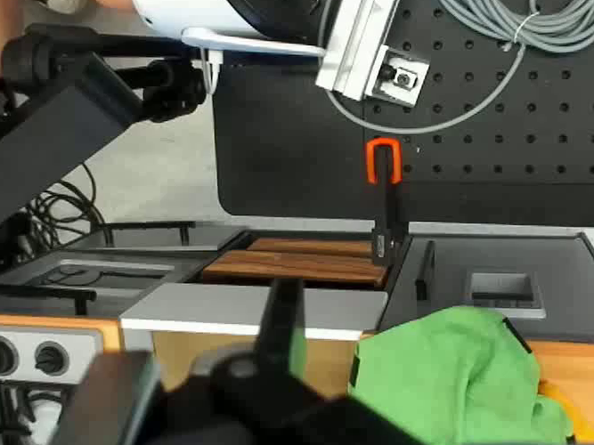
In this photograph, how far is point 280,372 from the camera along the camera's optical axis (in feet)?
0.376

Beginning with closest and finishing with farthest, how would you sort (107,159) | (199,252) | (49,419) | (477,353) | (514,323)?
(477,353) → (514,323) → (49,419) → (199,252) → (107,159)

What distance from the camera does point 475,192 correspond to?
0.571 m

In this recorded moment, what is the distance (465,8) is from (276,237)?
0.955 m

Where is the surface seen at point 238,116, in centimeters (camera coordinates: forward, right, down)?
(63.0, -5.4, -10.1)

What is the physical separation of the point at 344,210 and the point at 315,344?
1.140ft

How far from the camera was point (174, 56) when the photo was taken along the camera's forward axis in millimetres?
523

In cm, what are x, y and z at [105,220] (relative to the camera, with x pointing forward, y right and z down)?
(153.4, -42.6, -0.4)

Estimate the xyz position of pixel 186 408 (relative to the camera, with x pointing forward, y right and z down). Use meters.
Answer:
(0.113, -0.018, 0.032)

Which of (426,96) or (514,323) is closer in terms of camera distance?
(426,96)

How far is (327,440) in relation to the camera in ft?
0.287

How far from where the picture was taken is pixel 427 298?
0.960m

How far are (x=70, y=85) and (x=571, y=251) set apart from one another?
1.048 meters

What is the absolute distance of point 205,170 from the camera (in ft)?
4.709

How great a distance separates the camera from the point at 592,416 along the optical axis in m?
0.747

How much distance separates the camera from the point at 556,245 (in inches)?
47.38

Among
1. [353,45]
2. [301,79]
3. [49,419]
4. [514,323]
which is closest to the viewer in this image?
[353,45]

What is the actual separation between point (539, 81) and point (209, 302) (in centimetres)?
63.8

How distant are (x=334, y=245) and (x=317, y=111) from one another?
2.429 feet

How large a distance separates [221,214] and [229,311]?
0.513 metres

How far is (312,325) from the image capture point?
890mm

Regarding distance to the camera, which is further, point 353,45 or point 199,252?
point 199,252

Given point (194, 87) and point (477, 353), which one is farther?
point (477, 353)
